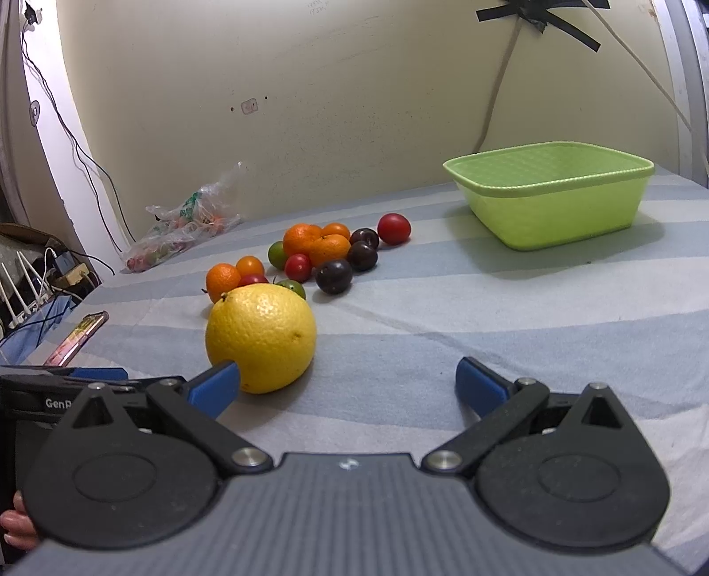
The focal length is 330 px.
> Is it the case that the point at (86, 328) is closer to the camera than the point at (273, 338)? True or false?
false
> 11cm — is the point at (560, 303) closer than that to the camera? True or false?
false
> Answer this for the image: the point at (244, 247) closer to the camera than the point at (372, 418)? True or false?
false
